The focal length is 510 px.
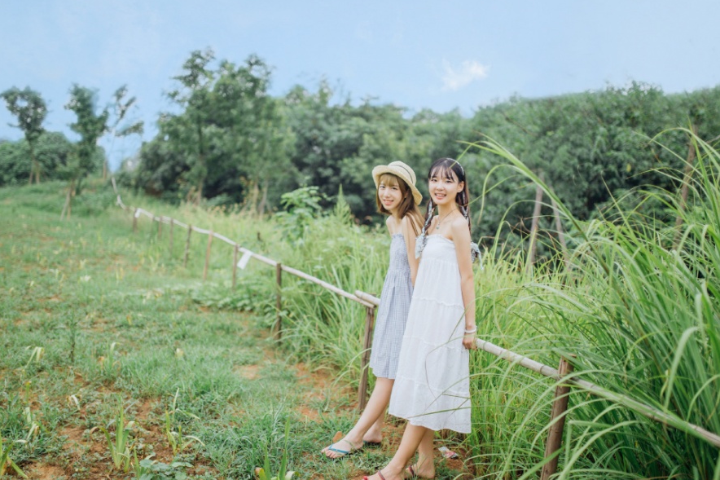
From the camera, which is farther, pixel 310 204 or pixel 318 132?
pixel 318 132

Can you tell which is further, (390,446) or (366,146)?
(366,146)

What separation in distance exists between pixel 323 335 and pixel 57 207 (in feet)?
67.6

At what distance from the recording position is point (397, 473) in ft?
7.89

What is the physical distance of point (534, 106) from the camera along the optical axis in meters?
12.3

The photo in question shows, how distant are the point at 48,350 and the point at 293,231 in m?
2.67

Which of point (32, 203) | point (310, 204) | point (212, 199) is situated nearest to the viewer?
point (310, 204)

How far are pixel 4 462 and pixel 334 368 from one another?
236 cm

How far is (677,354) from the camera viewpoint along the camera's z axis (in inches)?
40.4

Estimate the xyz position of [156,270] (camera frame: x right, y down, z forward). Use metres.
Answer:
(-3.34, 0.51, 8.46)

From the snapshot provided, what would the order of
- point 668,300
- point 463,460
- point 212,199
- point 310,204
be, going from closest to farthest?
point 668,300 < point 463,460 < point 310,204 < point 212,199

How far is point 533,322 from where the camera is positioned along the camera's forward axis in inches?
95.7

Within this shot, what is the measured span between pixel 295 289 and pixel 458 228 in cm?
280

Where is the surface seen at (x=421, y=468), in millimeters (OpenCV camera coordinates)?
(299, 1108, 2481)

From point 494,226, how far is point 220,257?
5.85 m

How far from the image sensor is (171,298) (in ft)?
20.2

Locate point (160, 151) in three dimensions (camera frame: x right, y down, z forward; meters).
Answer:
(-10.87, -4.79, 27.91)

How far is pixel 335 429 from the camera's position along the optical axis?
3025 mm

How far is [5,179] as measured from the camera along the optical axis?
88.9 ft

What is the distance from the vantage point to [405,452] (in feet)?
7.81

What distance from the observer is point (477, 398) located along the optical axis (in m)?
2.72

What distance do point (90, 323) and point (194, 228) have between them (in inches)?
172
